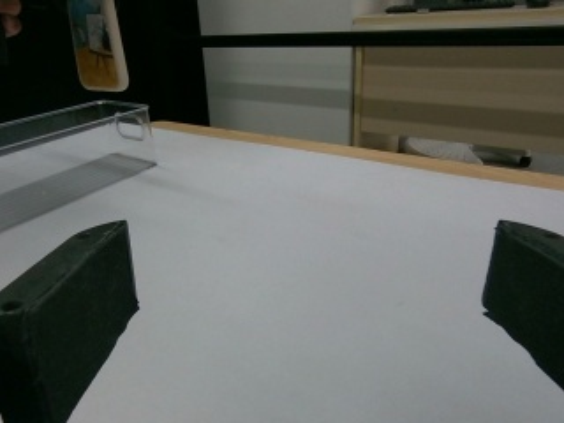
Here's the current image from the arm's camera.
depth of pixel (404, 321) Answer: approximately 227 mm
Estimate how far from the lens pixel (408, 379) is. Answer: approximately 192 mm
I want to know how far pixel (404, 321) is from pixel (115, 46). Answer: approximately 362 mm
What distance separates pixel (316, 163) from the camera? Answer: approximately 455 mm
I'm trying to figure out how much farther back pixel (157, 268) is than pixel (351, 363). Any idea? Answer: approximately 82 mm
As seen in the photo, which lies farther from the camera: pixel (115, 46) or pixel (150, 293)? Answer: pixel (115, 46)
